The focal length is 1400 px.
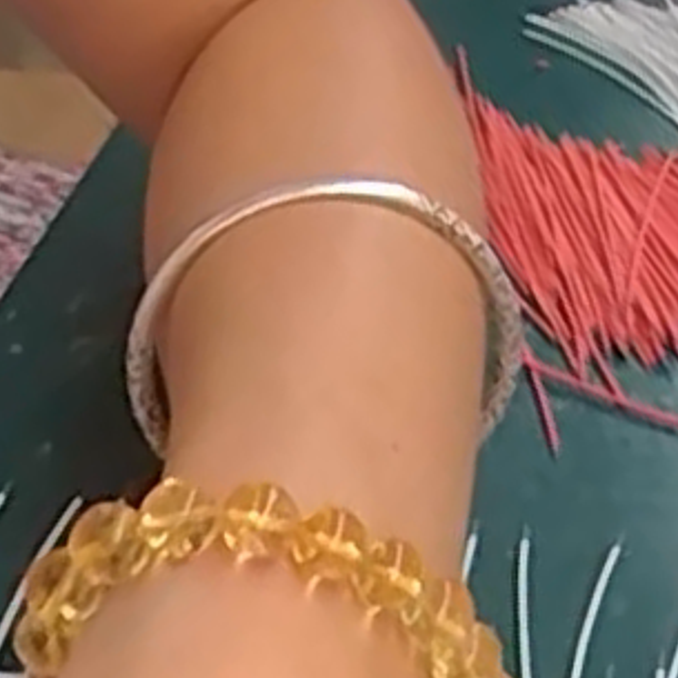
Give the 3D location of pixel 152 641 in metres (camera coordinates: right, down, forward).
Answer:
(-0.018, 0.029, 0.136)

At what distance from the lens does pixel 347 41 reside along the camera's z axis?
27.5cm

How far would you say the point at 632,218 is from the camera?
1.168 feet

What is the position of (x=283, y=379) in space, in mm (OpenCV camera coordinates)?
(-8, 6, 218)

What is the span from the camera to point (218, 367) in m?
0.225

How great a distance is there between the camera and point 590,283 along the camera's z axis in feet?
1.086

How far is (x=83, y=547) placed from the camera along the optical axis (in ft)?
0.487

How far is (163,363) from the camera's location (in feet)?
0.760

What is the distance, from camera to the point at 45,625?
15.1cm

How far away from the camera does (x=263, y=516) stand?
14.5cm

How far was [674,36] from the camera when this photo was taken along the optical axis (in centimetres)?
45.2

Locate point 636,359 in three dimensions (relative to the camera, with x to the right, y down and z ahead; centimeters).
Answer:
(6.8, 0.5, 31.3)
